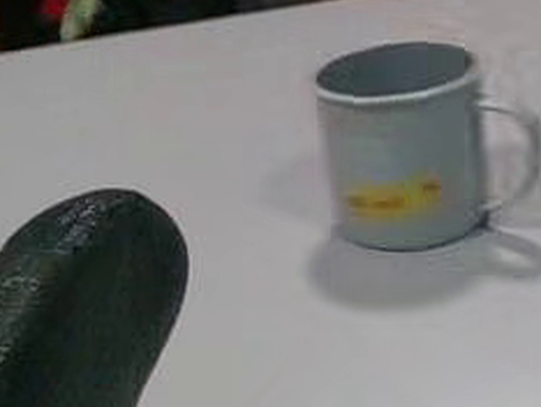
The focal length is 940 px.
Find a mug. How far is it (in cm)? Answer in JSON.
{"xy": [403, 146], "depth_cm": 38.7}
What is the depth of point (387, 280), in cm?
40.8
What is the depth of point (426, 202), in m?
0.40
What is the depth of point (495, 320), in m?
0.38
